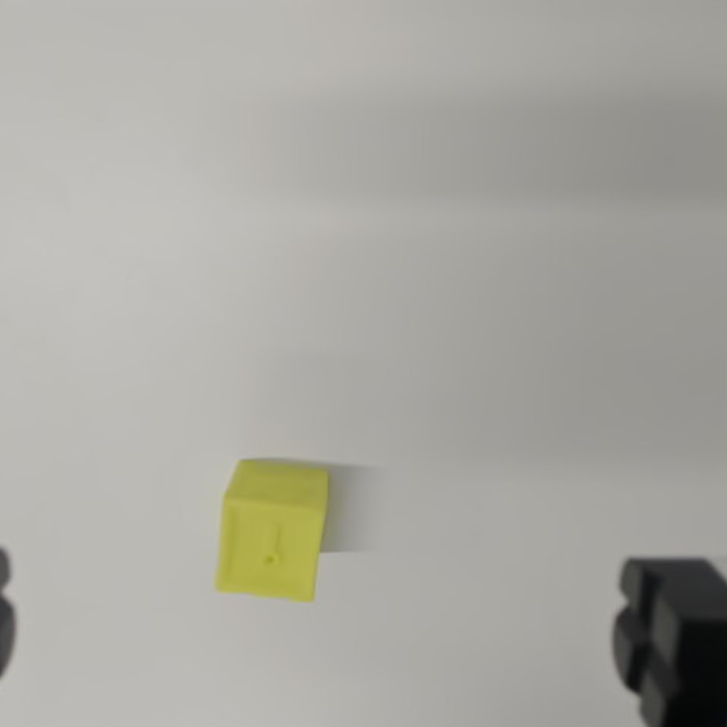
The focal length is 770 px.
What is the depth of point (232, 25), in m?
0.391
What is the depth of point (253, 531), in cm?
40.9
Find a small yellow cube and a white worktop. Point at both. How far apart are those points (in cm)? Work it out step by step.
Small yellow cube: pixel (270, 528), depth ≈ 40.7 cm
White worktop: pixel (279, 230), depth ≈ 41.6 cm
Gap in the image plane ≈ 15.9 cm
Depth gap = 41.6 - 40.7 = 0.9 cm
Distance = √(gap in the image plane² + depth gap²) = √(15.9² + 0.9²) = 15.9 cm
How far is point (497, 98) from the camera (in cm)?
39.5
